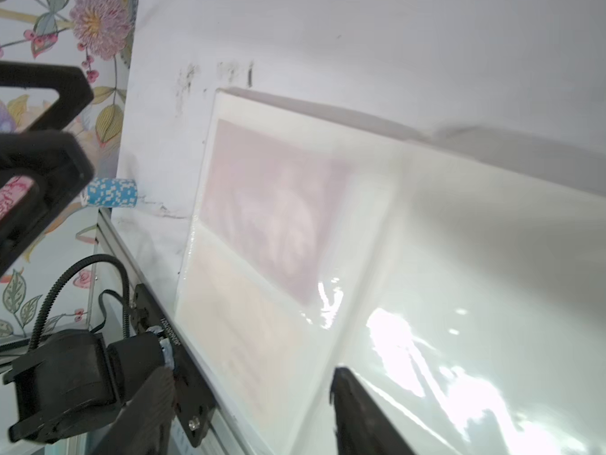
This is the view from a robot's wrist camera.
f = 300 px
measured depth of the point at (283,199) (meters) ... 0.225
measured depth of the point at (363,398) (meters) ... 0.083
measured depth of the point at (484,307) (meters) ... 0.155
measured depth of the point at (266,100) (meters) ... 0.234
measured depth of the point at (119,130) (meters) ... 0.466
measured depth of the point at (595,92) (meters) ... 0.134
